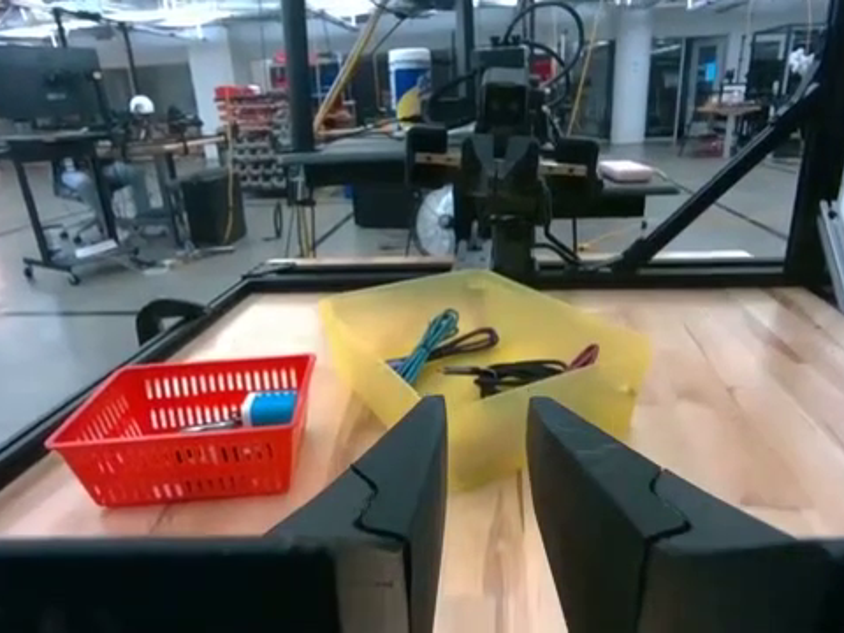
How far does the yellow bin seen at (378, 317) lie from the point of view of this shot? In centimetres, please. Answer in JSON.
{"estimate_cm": 54.9}

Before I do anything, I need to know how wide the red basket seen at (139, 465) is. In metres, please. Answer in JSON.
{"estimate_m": 0.165}

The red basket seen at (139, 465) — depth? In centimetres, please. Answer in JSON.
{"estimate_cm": 37.2}

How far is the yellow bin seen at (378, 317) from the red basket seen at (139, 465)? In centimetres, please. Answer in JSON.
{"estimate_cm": 24.7}

